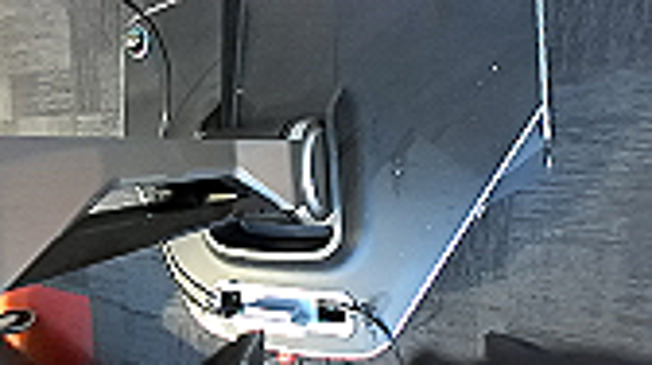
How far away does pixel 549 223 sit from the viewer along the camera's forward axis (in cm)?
60.8

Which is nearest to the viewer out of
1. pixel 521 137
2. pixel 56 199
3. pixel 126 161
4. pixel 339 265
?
pixel 56 199

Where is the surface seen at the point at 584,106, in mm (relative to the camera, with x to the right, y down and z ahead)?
(456, -134, 572)

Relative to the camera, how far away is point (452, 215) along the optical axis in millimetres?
388

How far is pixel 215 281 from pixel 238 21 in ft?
1.380

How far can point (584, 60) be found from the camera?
1.852 ft

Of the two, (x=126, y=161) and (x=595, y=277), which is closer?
(x=126, y=161)

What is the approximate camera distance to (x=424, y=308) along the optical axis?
70.9 centimetres

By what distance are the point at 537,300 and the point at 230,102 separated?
65.3cm

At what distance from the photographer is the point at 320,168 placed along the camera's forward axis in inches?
15.51

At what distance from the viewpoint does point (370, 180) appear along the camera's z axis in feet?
1.402

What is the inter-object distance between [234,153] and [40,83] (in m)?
1.189

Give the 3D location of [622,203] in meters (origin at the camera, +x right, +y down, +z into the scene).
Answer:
(0.515, 0.031, 0.564)

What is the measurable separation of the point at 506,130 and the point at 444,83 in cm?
8.7

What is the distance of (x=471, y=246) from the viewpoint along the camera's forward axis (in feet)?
2.174

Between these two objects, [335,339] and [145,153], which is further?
[335,339]

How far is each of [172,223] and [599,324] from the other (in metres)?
0.728

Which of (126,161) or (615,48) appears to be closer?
(126,161)

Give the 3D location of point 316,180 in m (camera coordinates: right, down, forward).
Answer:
(0.000, -0.006, 0.385)

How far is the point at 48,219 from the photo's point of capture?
0.166m

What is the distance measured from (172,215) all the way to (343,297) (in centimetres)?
26.5

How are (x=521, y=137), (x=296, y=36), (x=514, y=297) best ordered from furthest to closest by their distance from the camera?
1. (x=514, y=297)
2. (x=296, y=36)
3. (x=521, y=137)

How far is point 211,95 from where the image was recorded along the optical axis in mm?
533
